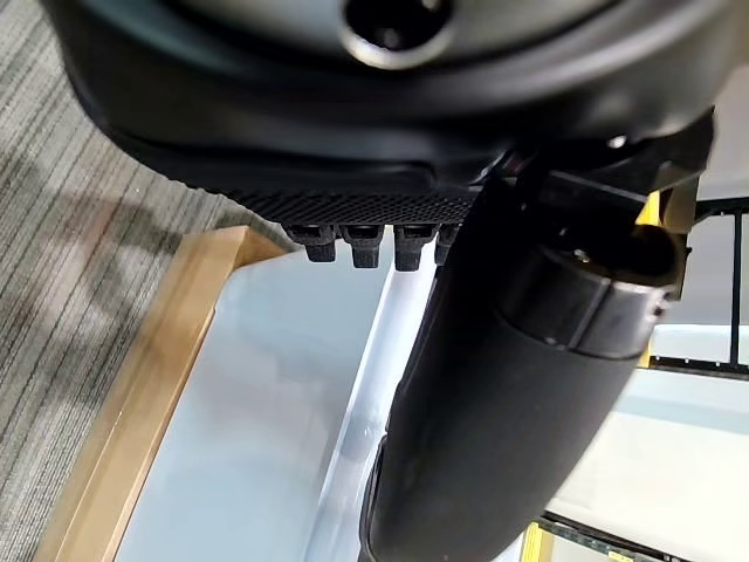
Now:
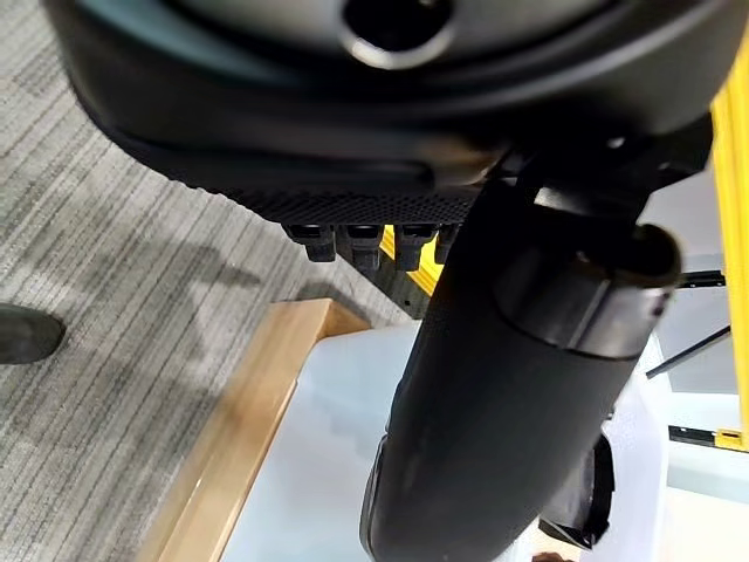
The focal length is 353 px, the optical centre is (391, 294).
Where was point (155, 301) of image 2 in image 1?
[47, 231]
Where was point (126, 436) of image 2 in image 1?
[37, 372]
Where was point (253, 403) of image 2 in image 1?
[172, 333]
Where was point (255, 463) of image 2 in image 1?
[177, 387]
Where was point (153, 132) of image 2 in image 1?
on the gripper
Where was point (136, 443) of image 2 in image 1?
[49, 378]
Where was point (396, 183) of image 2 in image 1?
on the gripper
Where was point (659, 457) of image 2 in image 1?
hidden
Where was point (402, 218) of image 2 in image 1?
on the gripper
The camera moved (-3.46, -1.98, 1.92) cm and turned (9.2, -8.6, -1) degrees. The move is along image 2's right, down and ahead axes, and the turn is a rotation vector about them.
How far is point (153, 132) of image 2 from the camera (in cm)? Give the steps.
In image 1: it moves with the camera, so can't triangulate
Depth ≈ 5.3 cm
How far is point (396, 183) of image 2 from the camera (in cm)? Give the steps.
In image 1: it moves with the camera, so can't triangulate
Depth ≈ 6.2 cm
